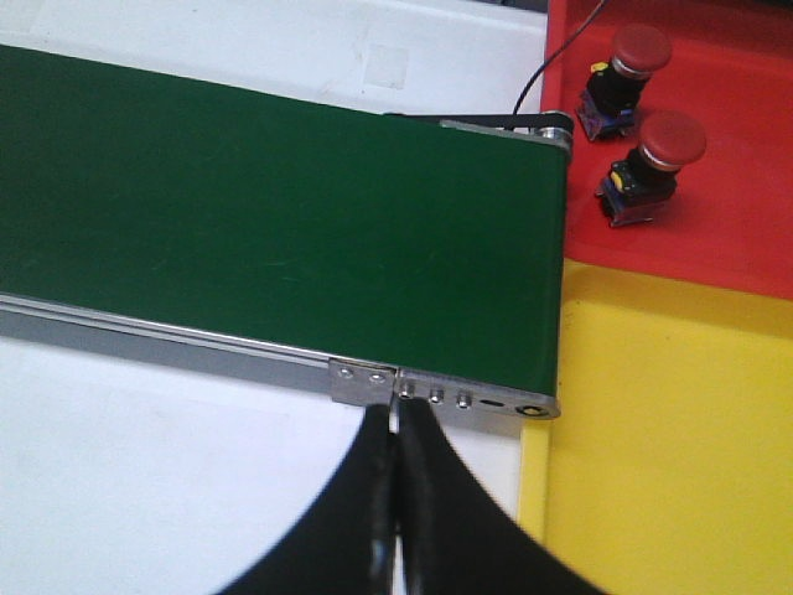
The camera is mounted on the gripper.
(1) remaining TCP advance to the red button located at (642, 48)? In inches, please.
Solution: roughly 12.4 inches
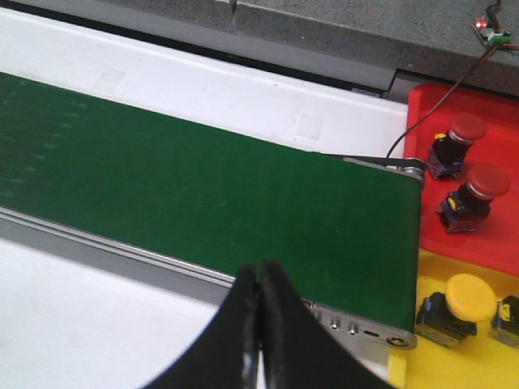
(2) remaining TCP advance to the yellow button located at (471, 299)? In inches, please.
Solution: roughly 6.2 inches
